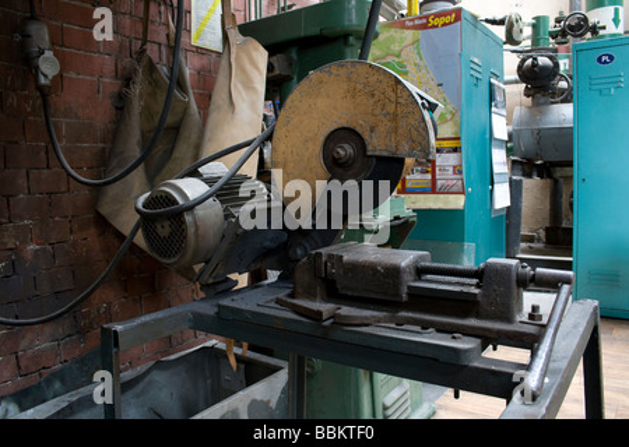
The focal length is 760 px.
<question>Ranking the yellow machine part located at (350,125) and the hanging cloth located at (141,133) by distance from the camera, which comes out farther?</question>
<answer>hanging cloth</answer>
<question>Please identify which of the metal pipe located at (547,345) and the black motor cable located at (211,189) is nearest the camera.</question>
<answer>metal pipe</answer>
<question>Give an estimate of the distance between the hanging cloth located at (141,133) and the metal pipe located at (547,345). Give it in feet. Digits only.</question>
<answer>5.5</answer>
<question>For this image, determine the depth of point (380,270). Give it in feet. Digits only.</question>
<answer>5.4</answer>
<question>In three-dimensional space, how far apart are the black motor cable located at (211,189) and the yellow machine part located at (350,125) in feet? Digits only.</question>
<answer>1.2</answer>
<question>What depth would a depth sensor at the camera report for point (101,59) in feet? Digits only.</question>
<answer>8.5</answer>
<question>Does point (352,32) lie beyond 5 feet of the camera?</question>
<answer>yep</answer>
